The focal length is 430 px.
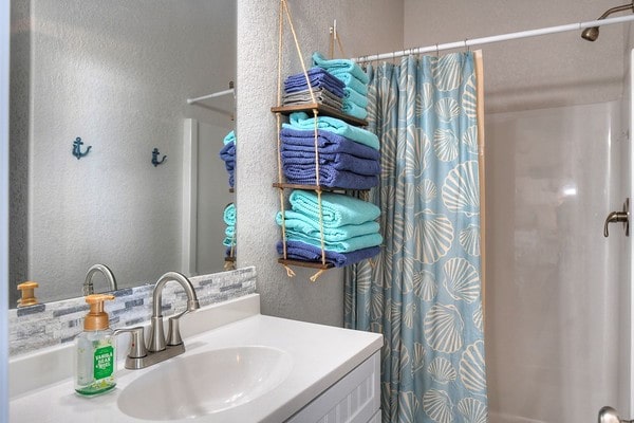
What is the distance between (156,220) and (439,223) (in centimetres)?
108

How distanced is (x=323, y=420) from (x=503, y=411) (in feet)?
6.63

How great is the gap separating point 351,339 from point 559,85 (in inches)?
80.2

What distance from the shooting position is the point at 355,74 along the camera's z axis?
1512mm

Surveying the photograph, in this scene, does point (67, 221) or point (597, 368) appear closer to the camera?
point (67, 221)

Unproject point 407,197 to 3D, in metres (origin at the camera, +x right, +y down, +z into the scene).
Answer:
(0.37, -0.06, 1.74)

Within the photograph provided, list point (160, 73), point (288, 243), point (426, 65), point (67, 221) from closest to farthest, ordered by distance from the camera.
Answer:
point (67, 221), point (160, 73), point (288, 243), point (426, 65)

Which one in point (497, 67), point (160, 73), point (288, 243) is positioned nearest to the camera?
point (160, 73)

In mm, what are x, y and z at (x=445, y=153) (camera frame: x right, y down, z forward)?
(503, -226, 1681)

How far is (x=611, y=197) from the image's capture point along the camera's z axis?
222 cm

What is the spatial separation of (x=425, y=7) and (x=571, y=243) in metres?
1.66

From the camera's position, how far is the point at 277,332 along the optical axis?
45.3 inches

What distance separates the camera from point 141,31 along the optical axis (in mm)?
1059

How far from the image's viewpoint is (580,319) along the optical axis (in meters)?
2.28

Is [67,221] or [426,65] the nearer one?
[67,221]

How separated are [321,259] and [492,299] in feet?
5.11

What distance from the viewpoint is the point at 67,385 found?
0.80 metres

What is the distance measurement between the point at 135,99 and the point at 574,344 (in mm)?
2415

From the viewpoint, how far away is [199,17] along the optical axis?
1.23 m

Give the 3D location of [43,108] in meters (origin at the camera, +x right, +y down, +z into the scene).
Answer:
(-0.54, -0.20, 0.85)

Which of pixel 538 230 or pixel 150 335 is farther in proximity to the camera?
pixel 538 230

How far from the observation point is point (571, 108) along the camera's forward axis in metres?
2.30

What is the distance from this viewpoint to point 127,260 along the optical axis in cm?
101
